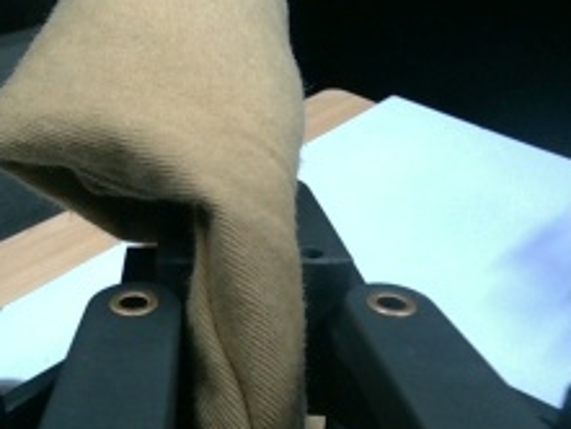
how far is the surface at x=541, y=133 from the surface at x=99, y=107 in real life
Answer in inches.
approx. 41.4 inches
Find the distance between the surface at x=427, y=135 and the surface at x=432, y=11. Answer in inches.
approx. 19.7 inches
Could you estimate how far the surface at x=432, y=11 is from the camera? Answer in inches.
approx. 44.7 inches
